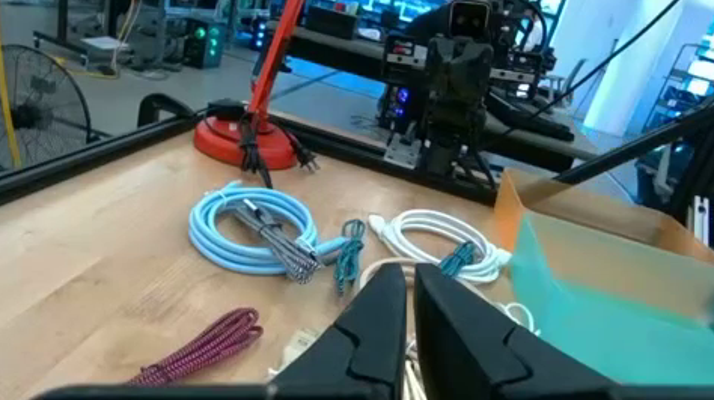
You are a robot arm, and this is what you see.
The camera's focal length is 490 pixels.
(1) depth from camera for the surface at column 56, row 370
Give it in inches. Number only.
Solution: 11.0
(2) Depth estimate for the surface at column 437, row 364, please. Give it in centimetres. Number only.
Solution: 8.5
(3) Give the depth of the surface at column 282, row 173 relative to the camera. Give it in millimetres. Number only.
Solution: 647
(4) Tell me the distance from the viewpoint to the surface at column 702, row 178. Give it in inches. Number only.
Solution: 27.0
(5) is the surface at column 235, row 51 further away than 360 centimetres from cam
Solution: Yes
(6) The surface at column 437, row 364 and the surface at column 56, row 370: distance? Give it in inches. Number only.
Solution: 10.9
